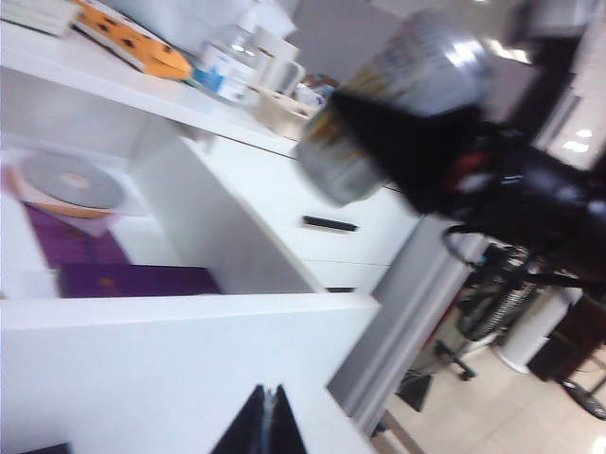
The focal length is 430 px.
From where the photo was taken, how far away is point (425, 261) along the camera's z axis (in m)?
1.061

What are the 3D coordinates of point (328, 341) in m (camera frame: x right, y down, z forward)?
(0.014, 0.092, 0.347)

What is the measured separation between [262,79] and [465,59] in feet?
1.733

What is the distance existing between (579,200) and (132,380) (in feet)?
0.875

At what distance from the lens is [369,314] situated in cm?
36.4

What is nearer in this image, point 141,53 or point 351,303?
point 351,303

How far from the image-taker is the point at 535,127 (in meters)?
0.246

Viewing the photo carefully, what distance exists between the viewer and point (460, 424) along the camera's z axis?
201.8cm

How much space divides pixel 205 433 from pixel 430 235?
83.4 cm

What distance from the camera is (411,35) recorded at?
0.749ft

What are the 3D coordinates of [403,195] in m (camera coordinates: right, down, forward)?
(0.050, -0.018, 0.233)

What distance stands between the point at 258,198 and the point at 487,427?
1.989 meters

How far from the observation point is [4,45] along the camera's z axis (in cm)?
38.0

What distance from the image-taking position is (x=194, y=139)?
559 mm

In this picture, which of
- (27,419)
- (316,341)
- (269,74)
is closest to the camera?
(27,419)

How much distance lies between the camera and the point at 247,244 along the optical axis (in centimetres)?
44.4

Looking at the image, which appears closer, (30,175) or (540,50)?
(540,50)

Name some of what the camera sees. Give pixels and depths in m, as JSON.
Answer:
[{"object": "grey disc", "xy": [70, 180], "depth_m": 0.534}]
